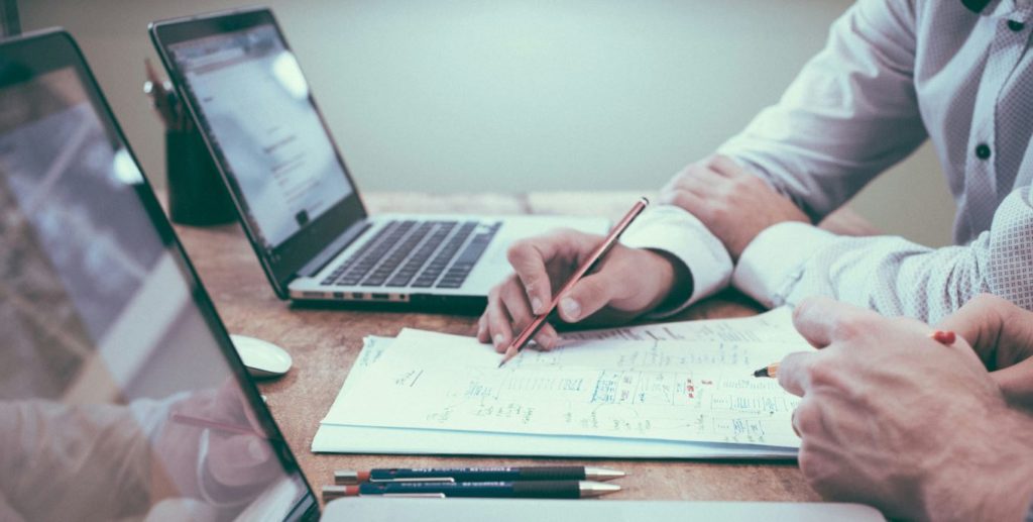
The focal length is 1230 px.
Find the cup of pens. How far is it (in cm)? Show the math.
Position in the image: (187, 164)
Opposite edges: (147, 60), (210, 223)
Size in the image = √((210 - 147)² + (223 - 60)²) = 175 px
True size ≈ 15.5 cm
Distance from the camera = focal length · true size / size in the image = 1230 · 15.5 / 175 = 108.9 cm
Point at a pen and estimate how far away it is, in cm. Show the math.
Position in the image: (475, 489)
Opposite edges: (323, 491), (619, 489)
Size in the image = √((619 - 323)² + (491 - 489)²) = 296 px
True size ≈ 15.1 cm
Distance from the camera = focal length · true size / size in the image = 1230 · 15.1 / 296 = 62.7 cm
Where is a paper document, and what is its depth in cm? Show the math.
Position in the image: (577, 392)
Opposite edges: (334, 404), (792, 396)
Size in the image = √((792 - 334)² + (404 - 396)²) = 458 px
True size ≈ 26.9 cm
Distance from the camera = focal length · true size / size in the image = 1230 · 26.9 / 458 = 72.2 cm
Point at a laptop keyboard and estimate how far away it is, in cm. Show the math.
Position in the image: (416, 255)
Opposite edges: (323, 280), (498, 228)
Size in the image = √((498 - 323)² + (280 - 228)²) = 183 px
True size ≈ 14.2 cm
Distance from the camera = focal length · true size / size in the image = 1230 · 14.2 / 183 = 95.4 cm
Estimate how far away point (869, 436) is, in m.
0.623
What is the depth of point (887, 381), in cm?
62.7
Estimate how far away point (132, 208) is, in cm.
57.3
